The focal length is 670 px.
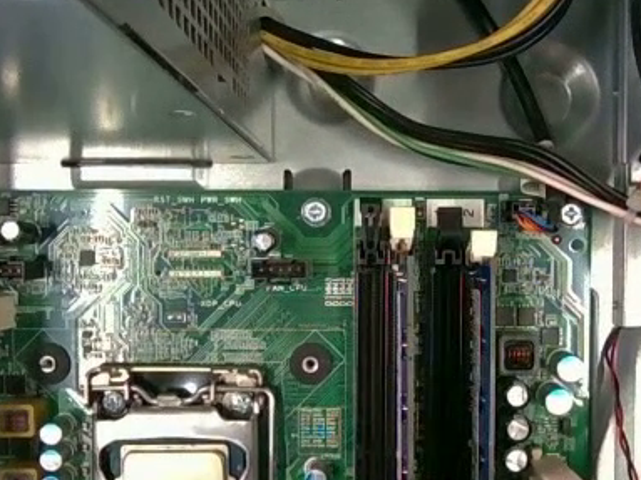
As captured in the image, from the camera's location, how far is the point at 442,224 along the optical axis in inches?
6.70

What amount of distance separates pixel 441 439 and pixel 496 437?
19mm

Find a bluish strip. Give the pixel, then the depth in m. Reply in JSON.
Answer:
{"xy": [484, 358], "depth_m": 0.163}

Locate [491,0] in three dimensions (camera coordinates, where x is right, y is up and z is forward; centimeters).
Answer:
(5.2, 7.2, 19.9)

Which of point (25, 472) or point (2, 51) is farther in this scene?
point (25, 472)

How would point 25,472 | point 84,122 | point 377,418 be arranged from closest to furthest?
point 84,122 → point 377,418 → point 25,472

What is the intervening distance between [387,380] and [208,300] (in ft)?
0.20

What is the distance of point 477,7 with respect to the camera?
0.20 metres

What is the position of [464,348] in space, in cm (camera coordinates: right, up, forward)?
(3.7, -2.8, 16.6)

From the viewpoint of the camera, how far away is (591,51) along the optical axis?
0.20m

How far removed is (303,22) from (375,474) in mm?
131

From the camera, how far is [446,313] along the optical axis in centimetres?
16.9

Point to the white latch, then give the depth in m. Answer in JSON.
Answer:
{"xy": [399, 216], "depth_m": 0.172}

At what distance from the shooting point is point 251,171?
200 mm

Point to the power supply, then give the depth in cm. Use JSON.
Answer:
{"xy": [37, 7], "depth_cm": 7.0}

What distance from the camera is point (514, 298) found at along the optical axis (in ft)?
0.61

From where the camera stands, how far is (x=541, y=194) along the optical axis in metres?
0.18

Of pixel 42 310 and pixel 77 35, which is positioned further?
pixel 42 310

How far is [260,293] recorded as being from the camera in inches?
7.53

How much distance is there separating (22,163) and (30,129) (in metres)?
0.06
